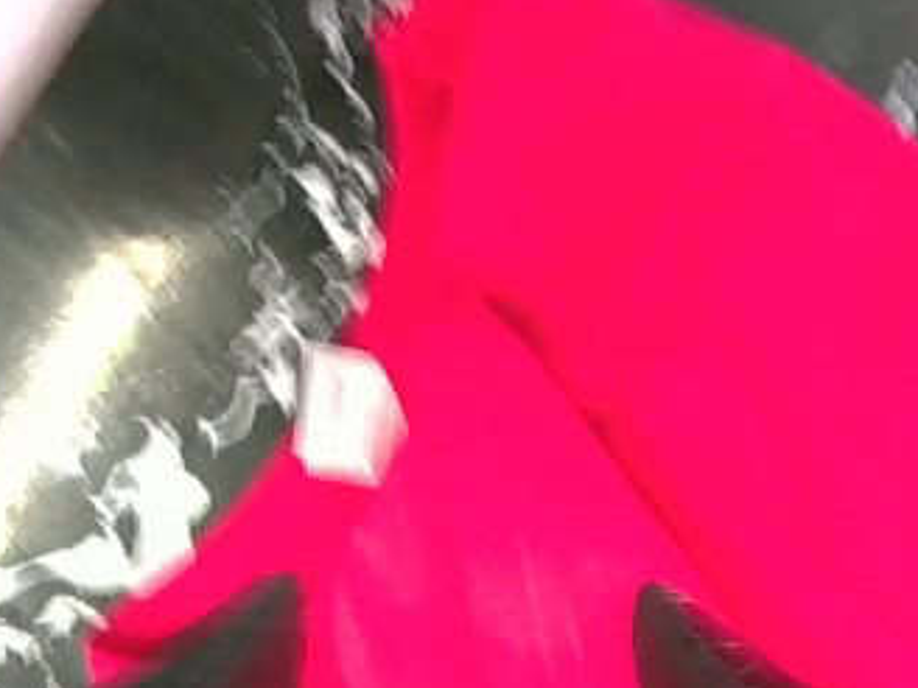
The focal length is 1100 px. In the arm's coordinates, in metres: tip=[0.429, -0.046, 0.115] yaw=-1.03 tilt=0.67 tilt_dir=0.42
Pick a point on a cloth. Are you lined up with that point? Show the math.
Cloth: pixel (709, 339)
Going straight down, the gripper lands at: (428, 472)
Error right in the picture ≈ 0.062 m
Error up in the picture ≈ 0.029 m
Picture right, in the arm's axes = (cos(yaw), sin(yaw)) = (cos(-1.03), sin(-1.03)) = (0.515, -0.857)
Picture up, in the arm's axes = (-sin(yaw), cos(yaw)) = (0.857, 0.515)
Move = error right × picture right + error up × picture up = 0.062 × (0.515, -0.857) + 0.029 × (0.857, 0.515) = (0.057, -0.038) m
Goal = tip + move = (0.429, -0.046) + (0.057, -0.038) = (0.486, -0.084) m
Distance to move = √(0.057² + (-0.038)²) = 0.069 m
Lined up (within 0.02 m)? 0.069 ≥ 0.02, so no
